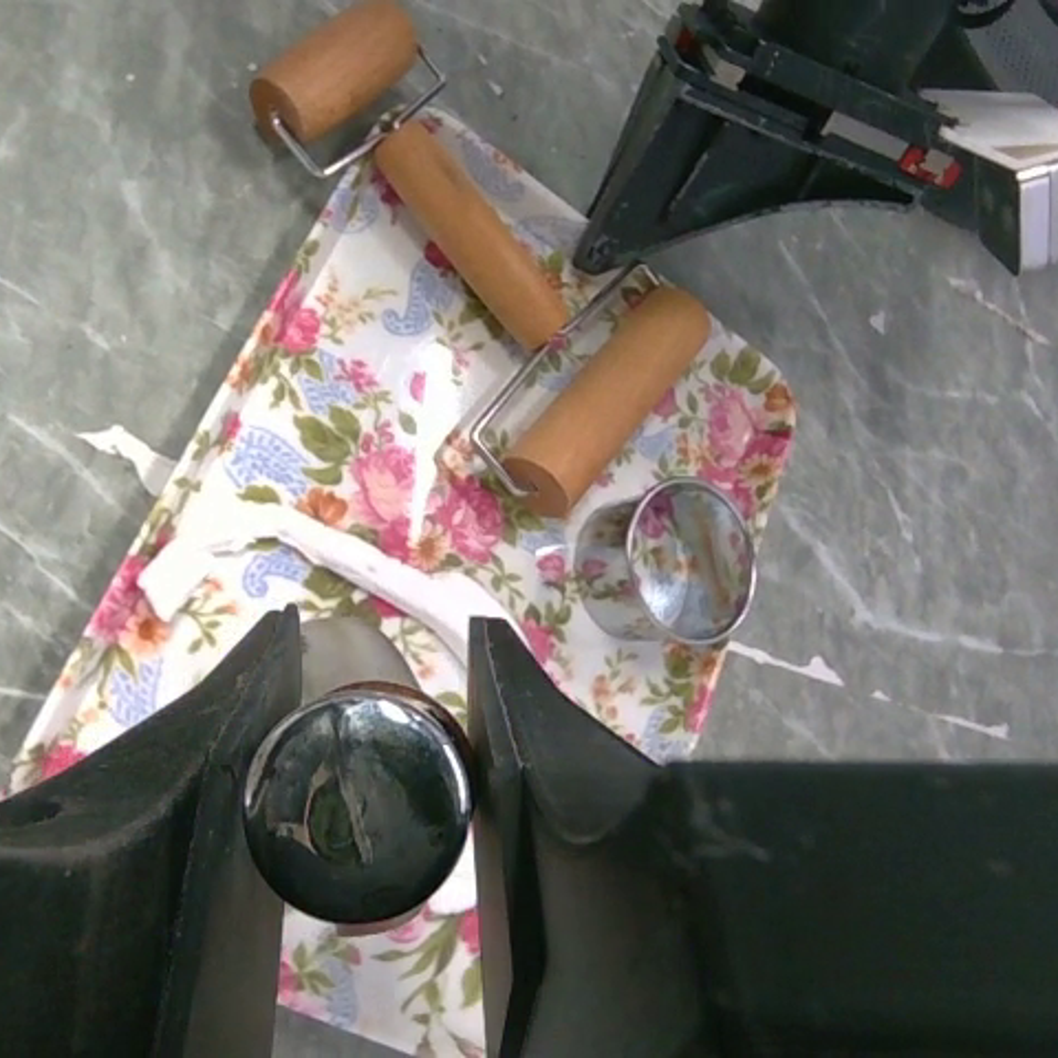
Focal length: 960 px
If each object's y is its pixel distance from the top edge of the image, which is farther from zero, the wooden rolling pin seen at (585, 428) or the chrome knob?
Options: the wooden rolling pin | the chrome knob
the chrome knob
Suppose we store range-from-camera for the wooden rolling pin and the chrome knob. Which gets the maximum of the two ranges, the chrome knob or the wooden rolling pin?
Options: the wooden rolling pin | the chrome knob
the wooden rolling pin
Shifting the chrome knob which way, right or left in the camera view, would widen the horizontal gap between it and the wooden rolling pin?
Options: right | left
left
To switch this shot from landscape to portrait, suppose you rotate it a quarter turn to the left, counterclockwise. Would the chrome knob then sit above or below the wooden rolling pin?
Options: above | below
below
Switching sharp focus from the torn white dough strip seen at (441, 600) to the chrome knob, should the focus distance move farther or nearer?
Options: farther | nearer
nearer
